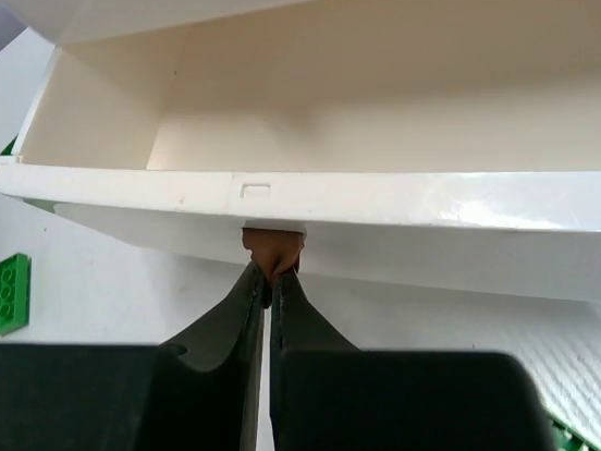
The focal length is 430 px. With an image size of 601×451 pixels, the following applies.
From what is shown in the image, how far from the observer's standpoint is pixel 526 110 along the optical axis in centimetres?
16.2

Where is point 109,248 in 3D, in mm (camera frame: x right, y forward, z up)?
(-154, 339, -19)

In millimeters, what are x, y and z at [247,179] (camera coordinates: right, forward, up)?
(-15, 119, 13)

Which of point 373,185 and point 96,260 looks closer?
point 373,185

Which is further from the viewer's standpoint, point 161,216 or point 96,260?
point 96,260

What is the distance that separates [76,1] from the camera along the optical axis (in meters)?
0.15

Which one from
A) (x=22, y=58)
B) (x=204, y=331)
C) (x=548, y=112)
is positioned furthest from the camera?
(x=22, y=58)

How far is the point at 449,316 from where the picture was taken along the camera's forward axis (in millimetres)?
229

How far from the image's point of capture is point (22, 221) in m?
0.39

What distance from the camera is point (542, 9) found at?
171 millimetres

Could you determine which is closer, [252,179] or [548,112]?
[252,179]

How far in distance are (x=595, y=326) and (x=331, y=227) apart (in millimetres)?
166

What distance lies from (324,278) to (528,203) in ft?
0.58

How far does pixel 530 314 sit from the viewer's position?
0.21 metres

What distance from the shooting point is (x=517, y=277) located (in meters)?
0.14

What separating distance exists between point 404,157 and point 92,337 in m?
0.27

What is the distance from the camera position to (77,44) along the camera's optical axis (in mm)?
184

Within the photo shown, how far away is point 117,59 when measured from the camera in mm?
205

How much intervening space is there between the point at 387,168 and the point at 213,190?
82 millimetres

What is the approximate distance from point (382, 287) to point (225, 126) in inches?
4.92

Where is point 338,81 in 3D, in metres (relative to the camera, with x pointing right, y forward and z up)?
(0.017, 0.198, 0.067)

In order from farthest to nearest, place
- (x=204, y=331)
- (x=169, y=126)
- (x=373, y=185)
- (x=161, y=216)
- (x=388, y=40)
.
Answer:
(x=169, y=126) → (x=388, y=40) → (x=161, y=216) → (x=373, y=185) → (x=204, y=331)

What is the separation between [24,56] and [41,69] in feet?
0.18
